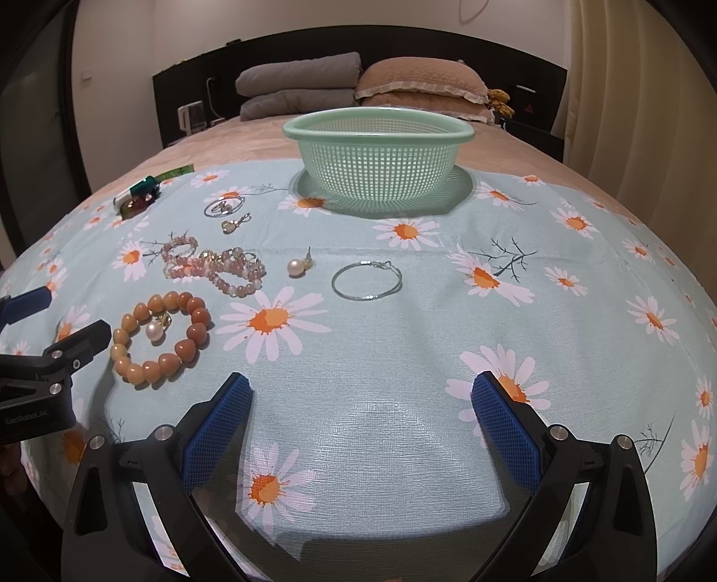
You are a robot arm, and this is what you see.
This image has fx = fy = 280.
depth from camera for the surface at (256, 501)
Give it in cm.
Around 7.8 cm.
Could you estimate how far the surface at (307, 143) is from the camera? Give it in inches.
The surface at (307, 143) sits about 8.1 in away.
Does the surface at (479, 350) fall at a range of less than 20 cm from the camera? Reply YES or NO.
YES
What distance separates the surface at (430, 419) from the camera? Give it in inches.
Looks like 4.1 in.
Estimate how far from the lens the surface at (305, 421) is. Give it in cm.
It's about 10.4 cm away.
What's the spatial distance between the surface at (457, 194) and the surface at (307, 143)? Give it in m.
My estimate is 0.159 m.
